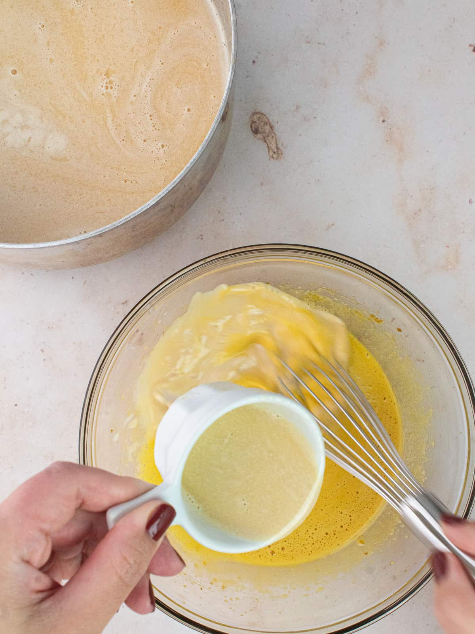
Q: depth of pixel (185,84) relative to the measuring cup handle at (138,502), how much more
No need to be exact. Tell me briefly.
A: Roughly 10cm farther from the camera.
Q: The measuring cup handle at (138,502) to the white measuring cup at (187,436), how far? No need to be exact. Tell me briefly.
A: About 4cm, straight-line.
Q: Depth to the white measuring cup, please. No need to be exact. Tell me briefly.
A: 38cm, roughly.
